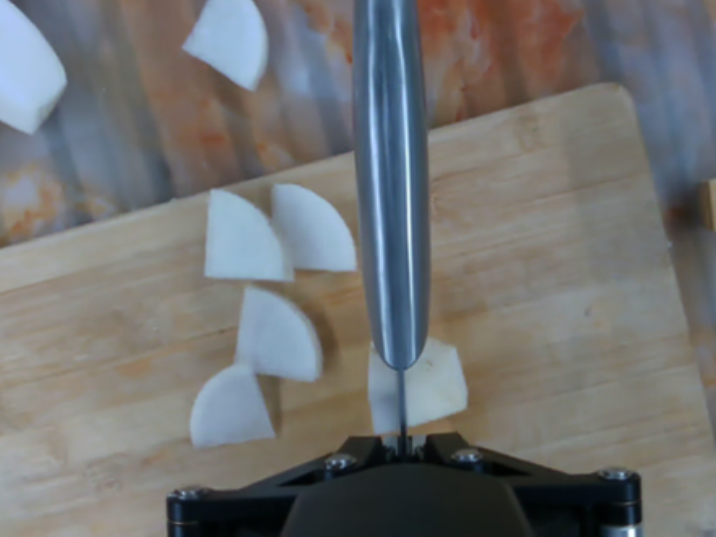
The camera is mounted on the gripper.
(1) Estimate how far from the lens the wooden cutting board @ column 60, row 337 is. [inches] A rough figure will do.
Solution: 12
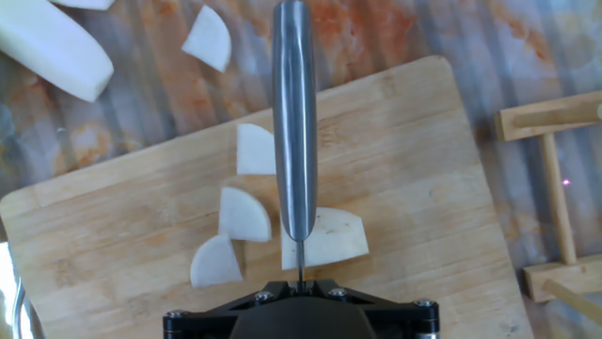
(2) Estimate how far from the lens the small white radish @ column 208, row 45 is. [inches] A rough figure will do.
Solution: 12
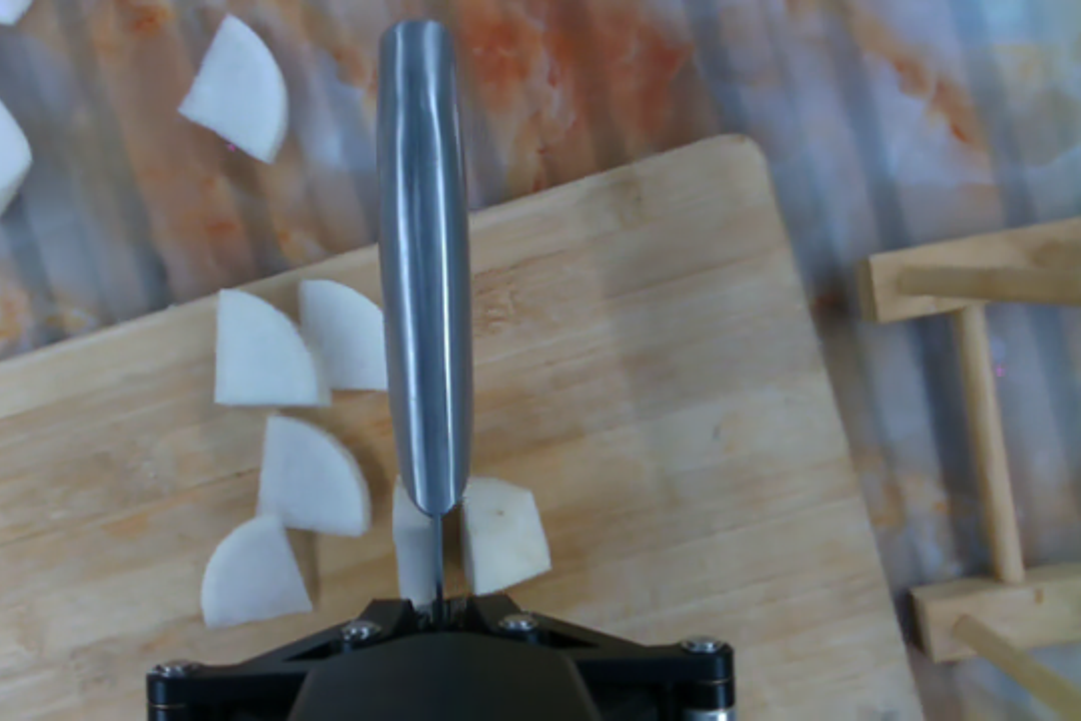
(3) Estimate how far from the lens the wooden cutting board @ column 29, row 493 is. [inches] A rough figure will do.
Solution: 12
